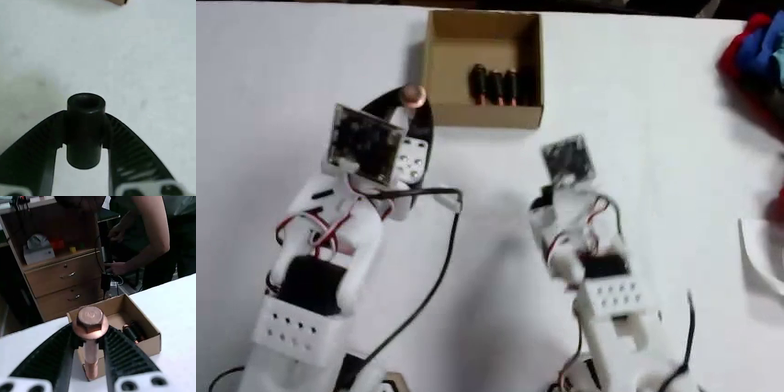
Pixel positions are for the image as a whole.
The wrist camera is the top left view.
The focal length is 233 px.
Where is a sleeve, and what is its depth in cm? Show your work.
Pixel: (85, 134)
Opposite edges: (87, 93), (87, 169)
Apparent size = 169 - 93 = 76 px
Real size ≈ 4.3 cm
Distance from the camera = focal length · real size / apparent size = 233 · 4.3 / 76 = 13.2 cm
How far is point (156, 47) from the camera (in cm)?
20.7
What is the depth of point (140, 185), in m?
0.080
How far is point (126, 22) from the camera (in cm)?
21.2
